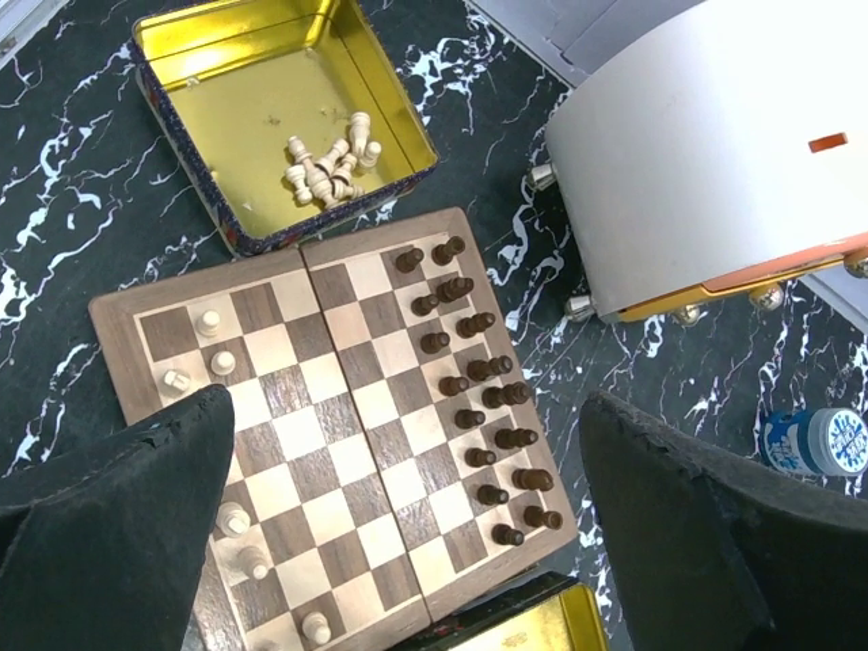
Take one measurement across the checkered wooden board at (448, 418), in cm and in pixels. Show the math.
Real size ≈ 28.6 cm
Edges: (381, 227), (506, 579)
Apparent size = sqrt((506 - 381)^2 + (579 - 227)^2) = 374 px
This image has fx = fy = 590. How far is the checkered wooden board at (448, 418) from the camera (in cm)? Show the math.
Depth = focal length * real size / apparent size = 590 * 28.6 / 374 = 45.1 cm
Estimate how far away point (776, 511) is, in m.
0.07
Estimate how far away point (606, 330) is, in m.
0.56
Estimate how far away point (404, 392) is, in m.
0.44
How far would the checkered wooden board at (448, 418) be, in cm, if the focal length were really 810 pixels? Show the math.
Depth = focal length * real size / apparent size = 810 * 28.6 / 374 = 61.9 cm
